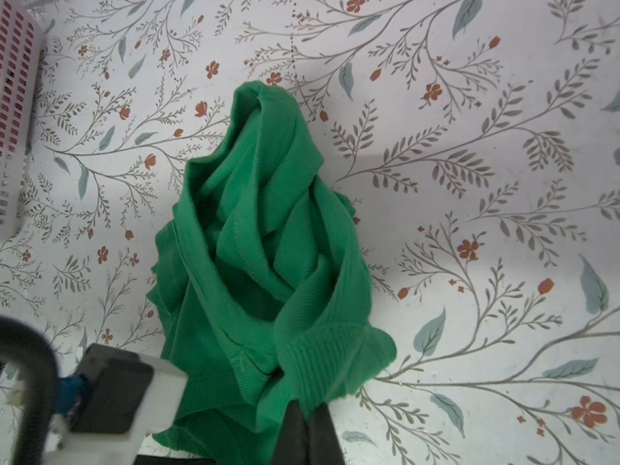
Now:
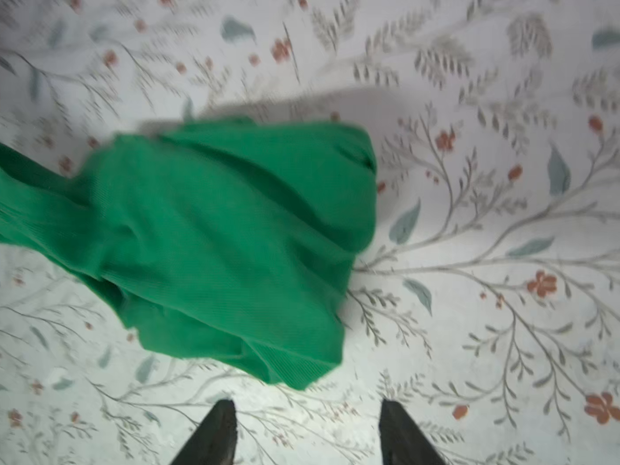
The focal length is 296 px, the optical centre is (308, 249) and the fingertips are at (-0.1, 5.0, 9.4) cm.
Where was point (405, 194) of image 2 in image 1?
[428, 301]
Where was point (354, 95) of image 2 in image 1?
[374, 202]
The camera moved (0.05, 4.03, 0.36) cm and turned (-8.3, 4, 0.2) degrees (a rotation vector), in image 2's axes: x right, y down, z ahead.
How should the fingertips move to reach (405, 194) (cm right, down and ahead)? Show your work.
Match in image 1: (428, 301)
Lens distortion: small, but non-square pixels can throw off triangulation
Depth ≈ 21.1 cm
Right of the camera ≈ 6.9 cm
Down from the camera ≈ -3.7 cm
Offset = (right, down, depth) - fingertips = (6.9, -3.7, 21.1) - (-0.1, 5.0, 9.4) = (7.0, -8.7, 11.7) cm
Would closing now pinch that exact spot? no
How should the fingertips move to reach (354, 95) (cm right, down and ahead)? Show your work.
Match in image 1: (374, 202)
Lens distortion: small, but non-square pixels can throw off triangulation
Depth ≈ 22.1 cm
Right of the camera ≈ 3.5 cm
Down from the camera ≈ -10.8 cm
Offset = (right, down, depth) - fingertips = (3.5, -10.8, 22.1) - (-0.1, 5.0, 9.4) = (3.6, -15.8, 12.7) cm
Would closing now pinch that exact spot? no
